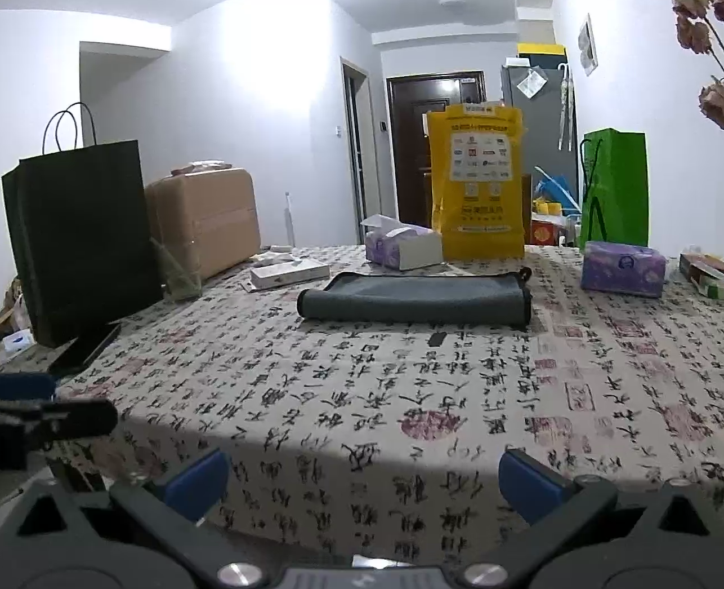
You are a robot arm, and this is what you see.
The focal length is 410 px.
Prompt: How far off is point column 164, row 105 from whoever took this picture? Reply in plain English.
Response: Point column 164, row 105 lies at roughly 3354 mm from the camera.

Prompt: How much distance separates the camera from point column 410, row 530? Reply in plain English.
Response: The z-distance from the camera to point column 410, row 530 is 265 mm.

Prompt: Estimate the distance from the camera to point column 302, row 324. Reply in plain English.
Response: The z-distance from the camera to point column 302, row 324 is 548 mm.

Prompt: As seen in the photo, which lies farther from the camera: point column 574, row 368 or point column 163, row 101? Reply in plain English.
Response: Of point column 574, row 368 and point column 163, row 101, the more remote from the camera is point column 163, row 101.

Prompt: please estimate depth for point column 658, row 415
Reply in plain English.
Response: The camera is separated from point column 658, row 415 by 267 mm.

Prompt: How long would a straight line from point column 574, row 368 to point column 658, row 415 be? Reply in plain English.
Response: distance from point column 574, row 368 to point column 658, row 415 is roughly 103 mm

Prompt: Determine the distance from point column 164, row 105 to point column 528, row 165. Reply in plain English.
Response: As the crow flies, point column 164, row 105 to point column 528, row 165 is 3255 mm.

Prompt: how far away is point column 528, row 165 from the camera in this shot
Reply in plain English.
Response: The depth of point column 528, row 165 is 3063 mm.

